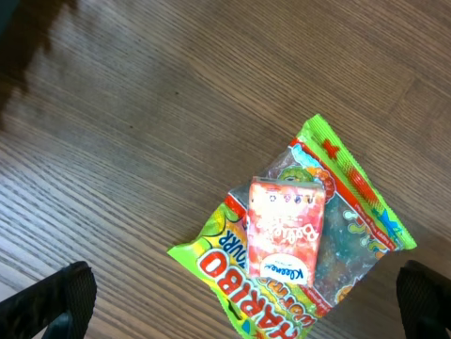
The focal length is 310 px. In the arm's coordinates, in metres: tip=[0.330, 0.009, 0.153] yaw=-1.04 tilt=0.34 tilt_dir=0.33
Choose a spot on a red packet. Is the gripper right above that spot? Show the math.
Red packet: at (286, 212)
Spot straight below the gripper: (232, 184)
Error right in the image ≈ 0.036 m
Error up in the image ≈ -0.010 m
Image right, in the arm's axes = (cos(yaw), sin(yaw)) = (cos(-1.04), sin(-1.04)) = (0.506, -0.862)
Image up, in the arm's axes = (-sin(yaw), cos(yaw)) = (0.862, 0.506)
Move = error right × image right + error up × image up = 0.036 × (0.506, -0.862) + (-0.010) × (0.862, 0.506) = (0.010, -0.036) m
Goal = tip + move = (0.330, 0.009) + (0.010, -0.036) = (0.340, -0.027) m
Length of the move = √(0.010² + (-0.036)²) = 0.037 m
Lined up (within 0.02 m)? 0.037 ≥ 0.02, so no
